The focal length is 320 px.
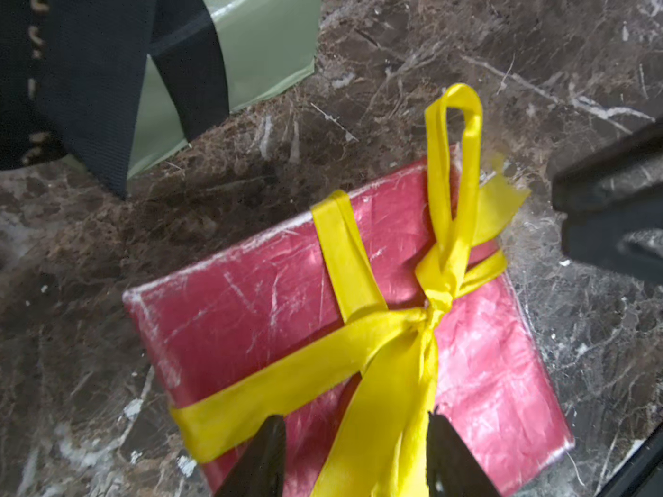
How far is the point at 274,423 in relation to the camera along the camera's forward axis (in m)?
0.089

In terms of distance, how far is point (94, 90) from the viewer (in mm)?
105

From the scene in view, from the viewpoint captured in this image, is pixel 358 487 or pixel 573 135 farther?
pixel 573 135

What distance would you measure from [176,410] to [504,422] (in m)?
0.119

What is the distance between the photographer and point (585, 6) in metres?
0.231

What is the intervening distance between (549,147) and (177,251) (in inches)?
9.95

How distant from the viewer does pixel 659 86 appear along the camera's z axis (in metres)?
0.239

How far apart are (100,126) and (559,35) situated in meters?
0.292

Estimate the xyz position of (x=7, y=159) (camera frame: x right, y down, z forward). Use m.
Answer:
(-0.093, -0.024, 0.100)

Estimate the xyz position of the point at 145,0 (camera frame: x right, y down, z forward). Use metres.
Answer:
(-0.057, -0.072, 0.105)

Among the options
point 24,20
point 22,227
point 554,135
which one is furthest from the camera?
point 554,135

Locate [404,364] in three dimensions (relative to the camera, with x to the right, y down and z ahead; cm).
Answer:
(2.6, 3.8, 10.8)

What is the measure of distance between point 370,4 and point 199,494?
0.935ft

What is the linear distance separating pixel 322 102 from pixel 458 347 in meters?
0.150

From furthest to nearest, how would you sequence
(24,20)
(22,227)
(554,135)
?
1. (554,135)
2. (22,227)
3. (24,20)

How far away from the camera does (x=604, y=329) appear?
218mm

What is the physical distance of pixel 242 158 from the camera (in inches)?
7.29

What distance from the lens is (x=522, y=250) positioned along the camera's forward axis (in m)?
0.211

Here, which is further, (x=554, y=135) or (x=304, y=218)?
(x=554, y=135)

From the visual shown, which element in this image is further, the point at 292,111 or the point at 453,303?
the point at 292,111

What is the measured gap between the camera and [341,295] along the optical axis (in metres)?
0.111

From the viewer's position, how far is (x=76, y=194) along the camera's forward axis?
171 mm

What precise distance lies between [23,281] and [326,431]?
0.537 feet
